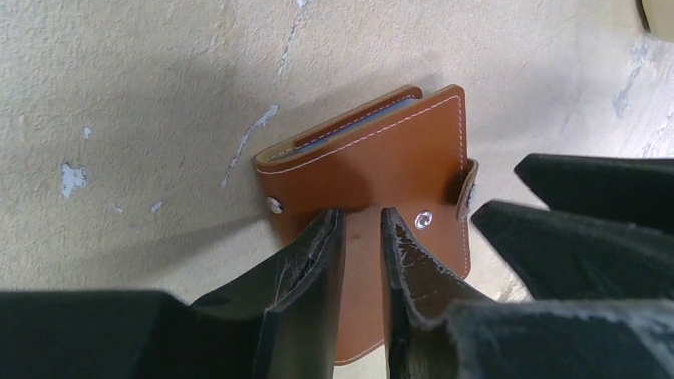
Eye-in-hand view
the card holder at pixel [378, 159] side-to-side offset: 6 mm right.
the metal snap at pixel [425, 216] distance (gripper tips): 36 mm.
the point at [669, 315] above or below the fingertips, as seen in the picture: Below.
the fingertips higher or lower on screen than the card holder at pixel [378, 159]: Lower.
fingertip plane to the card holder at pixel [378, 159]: 16 mm.
